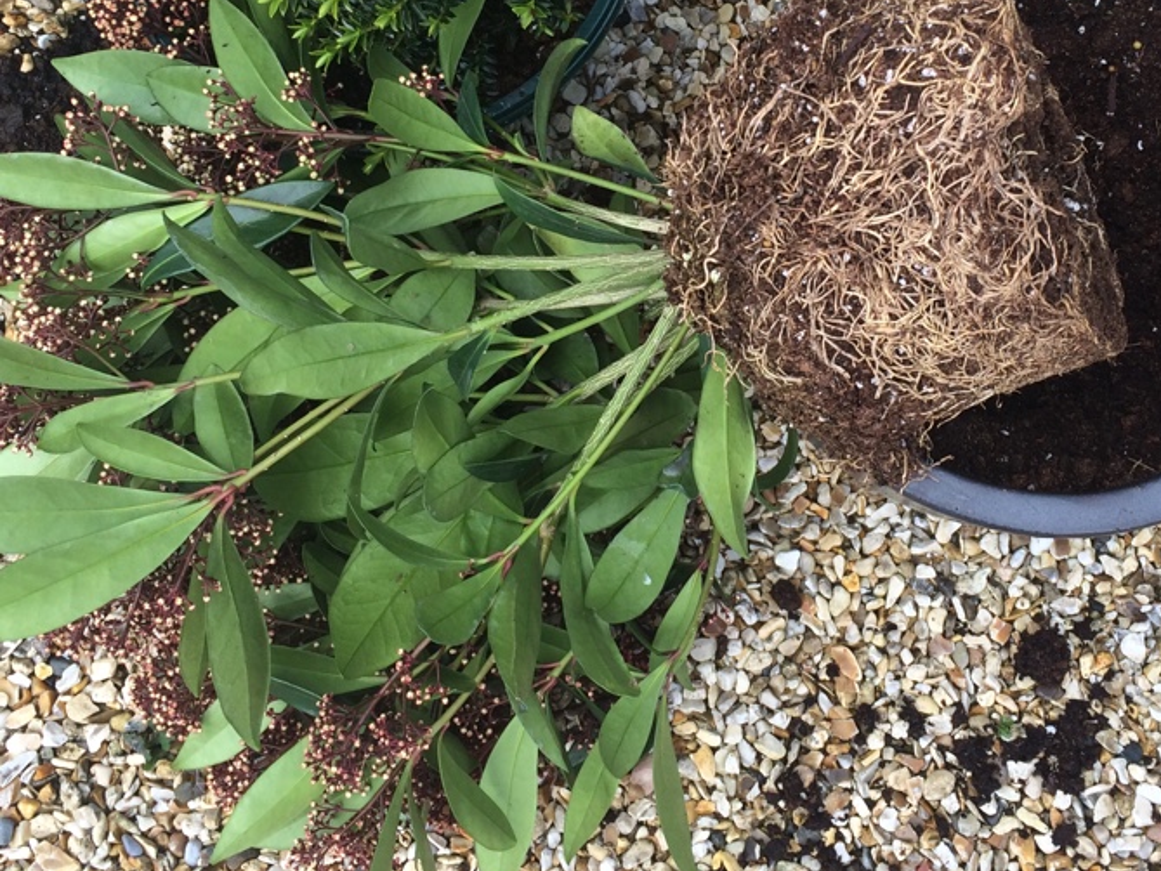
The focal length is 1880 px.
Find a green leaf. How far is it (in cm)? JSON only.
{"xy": [236, 639], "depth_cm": 76.2}
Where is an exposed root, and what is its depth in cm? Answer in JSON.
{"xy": [891, 214], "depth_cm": 76.6}
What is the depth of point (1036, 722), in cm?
102.6
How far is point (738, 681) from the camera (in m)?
1.040
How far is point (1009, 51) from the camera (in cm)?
75.4
